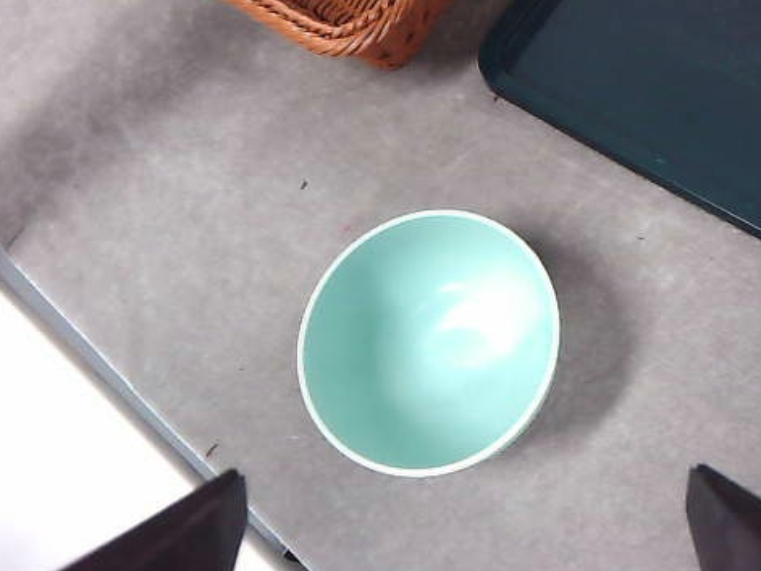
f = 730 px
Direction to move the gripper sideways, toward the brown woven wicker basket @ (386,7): left.
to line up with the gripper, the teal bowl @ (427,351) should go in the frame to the right.
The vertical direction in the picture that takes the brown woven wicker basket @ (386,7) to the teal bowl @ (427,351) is down.
